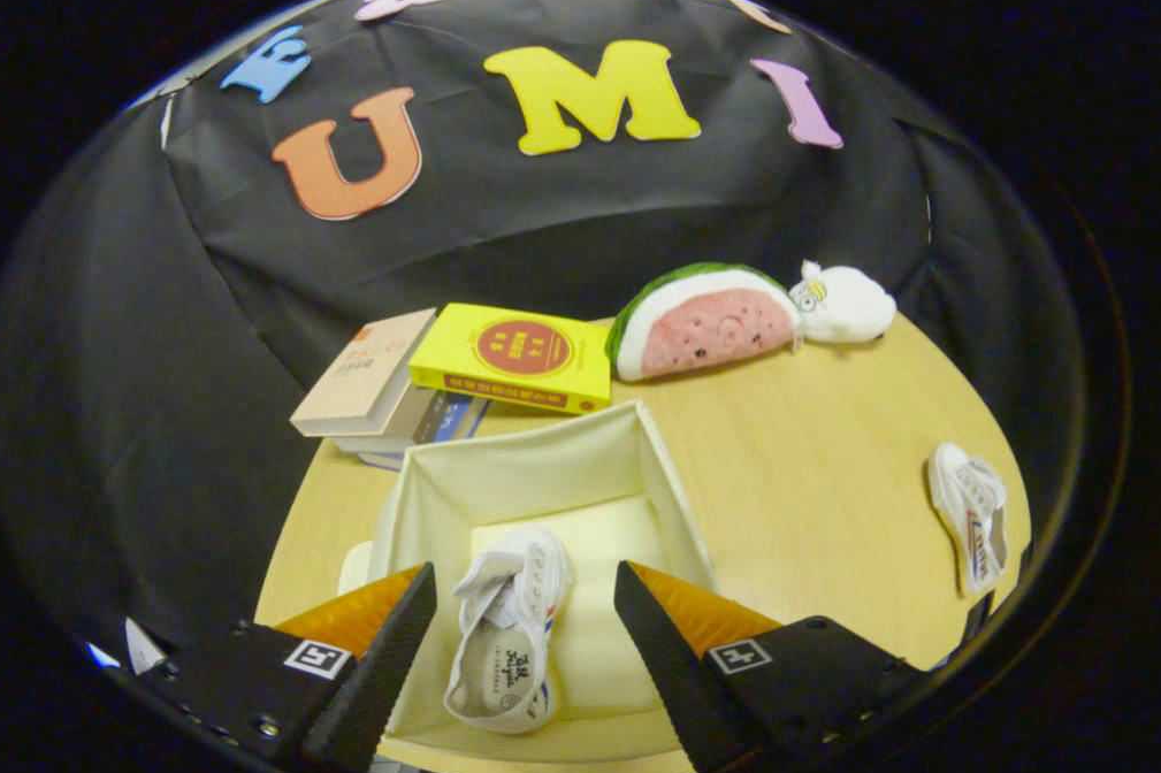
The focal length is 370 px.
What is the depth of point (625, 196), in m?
0.564
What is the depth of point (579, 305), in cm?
72.1
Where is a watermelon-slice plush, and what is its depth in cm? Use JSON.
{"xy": [715, 314], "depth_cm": 41.7}
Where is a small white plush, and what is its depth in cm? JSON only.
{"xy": [838, 312], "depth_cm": 39.4}
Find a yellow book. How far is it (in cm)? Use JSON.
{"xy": [495, 352], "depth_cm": 47.4}
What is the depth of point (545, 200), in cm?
57.9
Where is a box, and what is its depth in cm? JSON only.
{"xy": [577, 475], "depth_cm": 30.3}
